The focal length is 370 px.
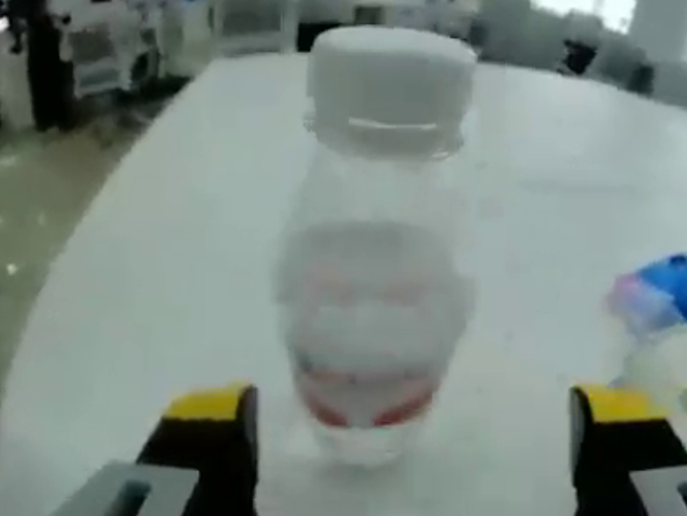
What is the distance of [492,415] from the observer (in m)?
0.183

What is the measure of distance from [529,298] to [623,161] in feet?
1.307

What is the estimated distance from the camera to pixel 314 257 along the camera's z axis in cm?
8.8

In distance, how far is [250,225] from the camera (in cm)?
30.6

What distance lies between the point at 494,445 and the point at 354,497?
0.079m

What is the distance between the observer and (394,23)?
2.405 m

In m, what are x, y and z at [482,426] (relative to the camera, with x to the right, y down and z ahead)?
(0.072, 0.094, 0.179)

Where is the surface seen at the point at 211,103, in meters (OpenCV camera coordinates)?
(-0.220, -0.240, 0.535)

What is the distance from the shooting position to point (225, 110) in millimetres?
509

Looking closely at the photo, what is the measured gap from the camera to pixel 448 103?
6.6cm

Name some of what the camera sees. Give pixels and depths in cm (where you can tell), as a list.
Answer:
- clear plastic bottle [367,265]
- white round table [170,265]: 27.0 cm

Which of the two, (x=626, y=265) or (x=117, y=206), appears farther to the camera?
(x=117, y=206)

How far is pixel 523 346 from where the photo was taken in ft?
0.709

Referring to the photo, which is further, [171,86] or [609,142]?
[171,86]

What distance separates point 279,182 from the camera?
356 millimetres

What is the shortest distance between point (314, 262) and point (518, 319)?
0.196m

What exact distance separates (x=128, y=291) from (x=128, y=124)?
263.6cm

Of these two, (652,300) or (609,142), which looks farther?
(609,142)
